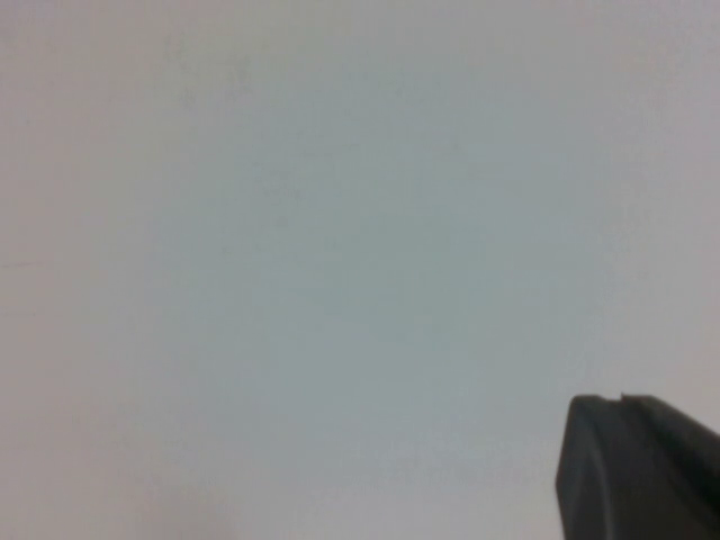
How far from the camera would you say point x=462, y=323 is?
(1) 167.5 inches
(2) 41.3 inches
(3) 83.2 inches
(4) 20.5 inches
4
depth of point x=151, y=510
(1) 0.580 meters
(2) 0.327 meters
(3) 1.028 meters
1
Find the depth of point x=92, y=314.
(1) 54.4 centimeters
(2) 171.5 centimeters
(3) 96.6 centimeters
1
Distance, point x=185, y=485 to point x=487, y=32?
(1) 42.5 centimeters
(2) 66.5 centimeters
1
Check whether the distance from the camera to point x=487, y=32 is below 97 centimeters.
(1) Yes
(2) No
1
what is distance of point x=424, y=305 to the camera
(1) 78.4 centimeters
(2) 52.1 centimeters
2
